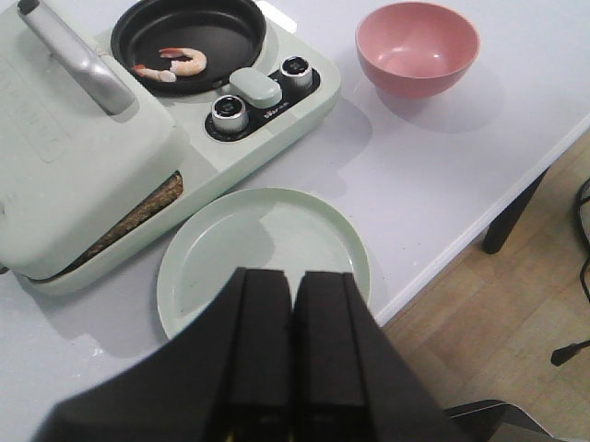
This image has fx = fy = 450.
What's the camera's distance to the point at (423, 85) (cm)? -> 47.5 cm from the camera.
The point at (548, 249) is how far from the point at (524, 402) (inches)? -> ~17.2 in
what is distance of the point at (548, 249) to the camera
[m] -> Depth: 1.292 m.
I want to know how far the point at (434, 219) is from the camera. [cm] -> That's 43.9 cm.
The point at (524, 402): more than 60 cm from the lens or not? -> Yes.
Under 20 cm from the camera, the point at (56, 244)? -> No.
